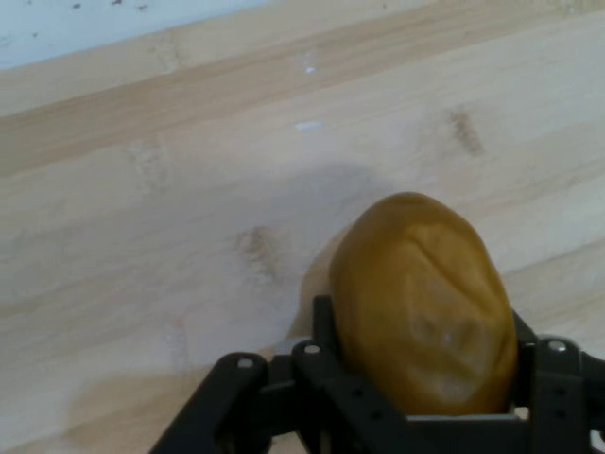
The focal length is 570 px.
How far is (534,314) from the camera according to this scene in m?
0.223

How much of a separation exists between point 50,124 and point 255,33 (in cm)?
9.2

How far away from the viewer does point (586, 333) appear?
22.2 cm

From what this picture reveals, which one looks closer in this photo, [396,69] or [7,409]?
[7,409]

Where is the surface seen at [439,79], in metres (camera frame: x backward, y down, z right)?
(-0.247, -0.063, 0.059)

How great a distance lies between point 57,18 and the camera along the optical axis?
0.248 m

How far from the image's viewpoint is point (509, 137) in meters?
0.242

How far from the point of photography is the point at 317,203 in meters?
0.229

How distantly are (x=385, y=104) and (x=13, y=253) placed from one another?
157 millimetres

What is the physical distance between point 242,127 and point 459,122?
91mm

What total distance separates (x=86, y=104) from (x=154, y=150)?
3.4 centimetres

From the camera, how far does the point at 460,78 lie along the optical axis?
24.8 centimetres

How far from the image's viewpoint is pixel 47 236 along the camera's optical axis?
0.216 m

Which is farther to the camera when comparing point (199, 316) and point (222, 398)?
point (199, 316)

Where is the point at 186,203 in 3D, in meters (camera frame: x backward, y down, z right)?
(-0.224, -0.009, -0.046)

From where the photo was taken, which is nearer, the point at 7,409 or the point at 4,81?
the point at 7,409

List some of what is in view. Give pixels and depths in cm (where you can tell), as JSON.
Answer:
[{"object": "wooden cutting board", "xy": [188, 236], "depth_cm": 22.1}, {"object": "brownish-yellow potato", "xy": [423, 299]}]

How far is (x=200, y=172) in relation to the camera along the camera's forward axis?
0.228m
